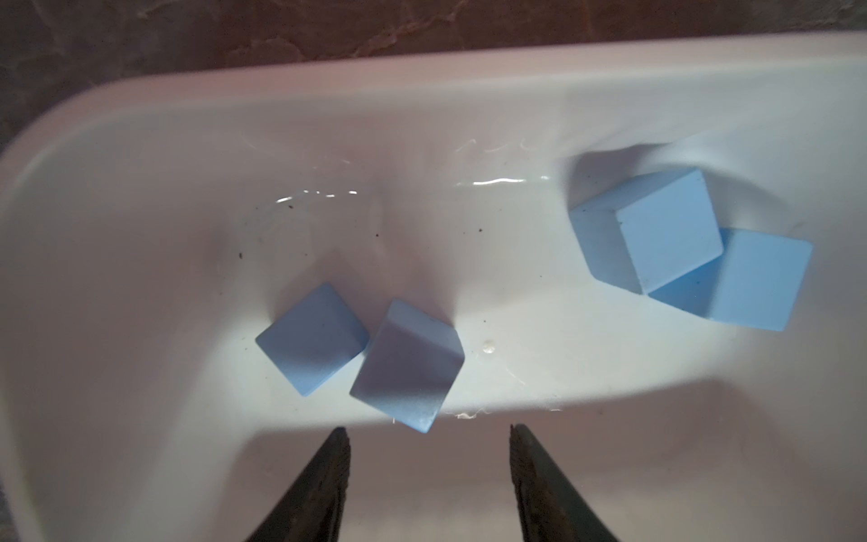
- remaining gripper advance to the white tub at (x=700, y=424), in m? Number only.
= 0.033
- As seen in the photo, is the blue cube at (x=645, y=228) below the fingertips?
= no
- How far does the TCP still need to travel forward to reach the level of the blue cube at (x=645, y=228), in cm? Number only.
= 2.9
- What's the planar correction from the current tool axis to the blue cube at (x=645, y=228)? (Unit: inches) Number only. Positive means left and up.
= (-2.7, 2.2)
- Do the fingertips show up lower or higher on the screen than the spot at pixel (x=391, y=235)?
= lower
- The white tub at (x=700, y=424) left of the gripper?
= no
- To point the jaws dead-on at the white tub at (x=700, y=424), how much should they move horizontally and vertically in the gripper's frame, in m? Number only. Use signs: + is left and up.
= (-0.125, -0.036)
